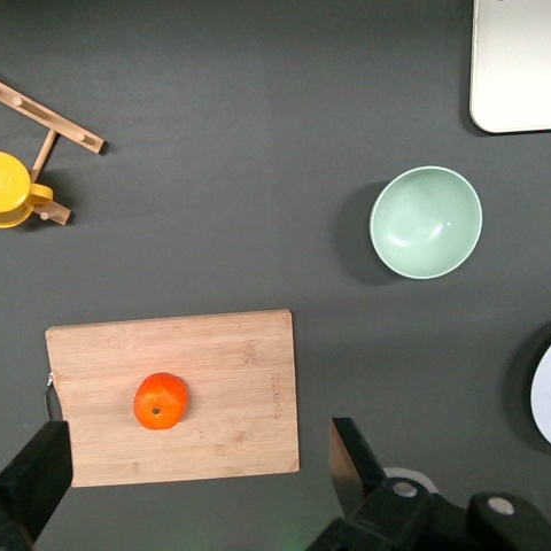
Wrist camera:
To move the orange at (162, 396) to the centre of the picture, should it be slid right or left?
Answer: Right
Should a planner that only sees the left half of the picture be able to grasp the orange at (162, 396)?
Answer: Yes
